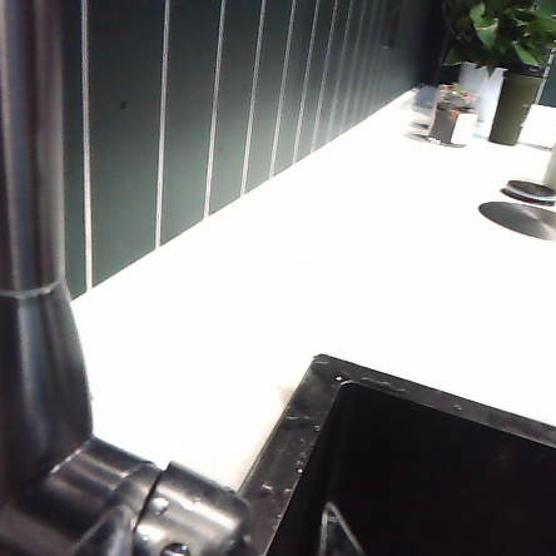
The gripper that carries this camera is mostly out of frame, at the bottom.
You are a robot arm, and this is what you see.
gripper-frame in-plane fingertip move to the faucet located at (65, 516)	Left: 52mm, down: 51mm
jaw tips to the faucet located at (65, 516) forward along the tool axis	46mm
